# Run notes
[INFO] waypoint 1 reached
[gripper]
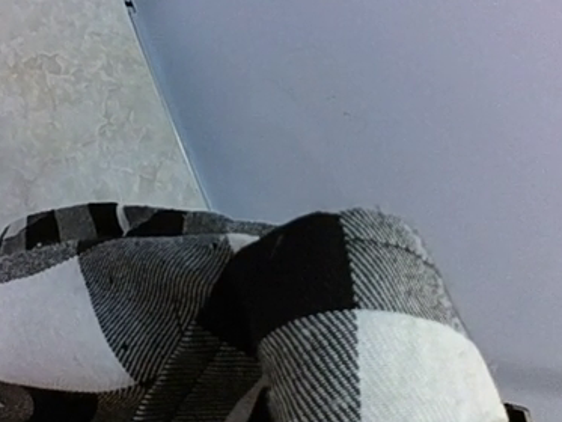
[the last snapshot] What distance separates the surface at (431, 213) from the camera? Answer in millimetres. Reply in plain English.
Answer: The depth of the surface at (431, 213) is 686 millimetres.
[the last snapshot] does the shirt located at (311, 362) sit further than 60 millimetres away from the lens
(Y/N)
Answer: Y.
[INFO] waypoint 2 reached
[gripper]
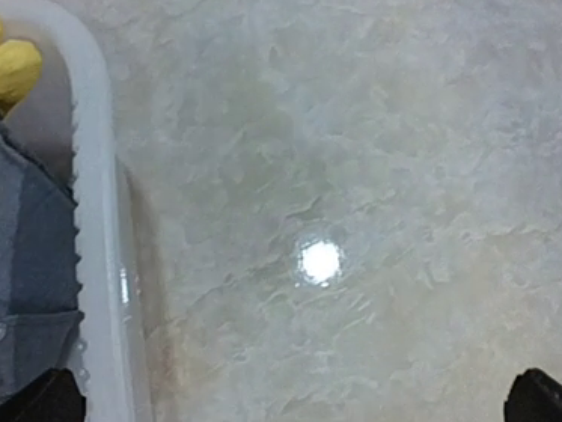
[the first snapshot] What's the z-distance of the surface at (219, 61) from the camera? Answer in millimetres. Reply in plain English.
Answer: The camera depth at the surface at (219, 61) is 747 millimetres.
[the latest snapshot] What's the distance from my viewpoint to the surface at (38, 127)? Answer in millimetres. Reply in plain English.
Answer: The picture puts the surface at (38, 127) at a depth of 300 millimetres.
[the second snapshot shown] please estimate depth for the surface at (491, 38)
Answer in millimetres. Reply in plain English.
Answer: Seen from the camera, the surface at (491, 38) lies at a depth of 391 millimetres.
